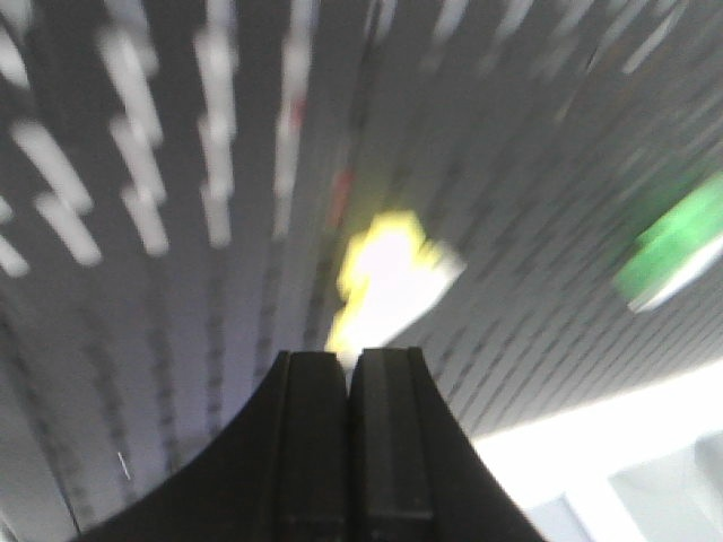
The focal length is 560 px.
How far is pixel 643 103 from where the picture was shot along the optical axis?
0.631 ft

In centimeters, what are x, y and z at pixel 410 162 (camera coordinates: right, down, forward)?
(1.9, -2.6, 16.9)

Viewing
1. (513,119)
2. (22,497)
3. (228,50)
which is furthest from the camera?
(22,497)

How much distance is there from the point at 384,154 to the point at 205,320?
7.7cm

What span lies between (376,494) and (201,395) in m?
0.143

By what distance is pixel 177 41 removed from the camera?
0.124 metres

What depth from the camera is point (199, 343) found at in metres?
0.183

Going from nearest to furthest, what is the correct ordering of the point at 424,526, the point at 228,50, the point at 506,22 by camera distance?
the point at 424,526, the point at 228,50, the point at 506,22

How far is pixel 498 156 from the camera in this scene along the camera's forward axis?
0.181m

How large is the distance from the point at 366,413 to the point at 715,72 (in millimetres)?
190

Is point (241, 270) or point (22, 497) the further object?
point (22, 497)

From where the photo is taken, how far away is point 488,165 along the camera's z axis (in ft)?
0.597

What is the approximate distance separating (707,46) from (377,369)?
17.1 centimetres

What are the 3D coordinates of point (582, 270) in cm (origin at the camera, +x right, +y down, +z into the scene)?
(10.2, 1.1, 24.5)

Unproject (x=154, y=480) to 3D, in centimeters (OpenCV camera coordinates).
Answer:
(-7.7, 9.4, 22.4)

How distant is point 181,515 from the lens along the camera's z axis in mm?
64

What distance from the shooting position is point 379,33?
0.139 metres

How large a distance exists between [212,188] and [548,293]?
0.546ft

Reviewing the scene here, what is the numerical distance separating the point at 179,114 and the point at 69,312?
0.216 ft

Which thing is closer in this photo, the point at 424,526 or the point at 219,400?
the point at 424,526

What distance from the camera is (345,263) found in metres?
0.188

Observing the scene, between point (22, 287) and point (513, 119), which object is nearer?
point (22, 287)

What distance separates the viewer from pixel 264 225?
0.533 feet
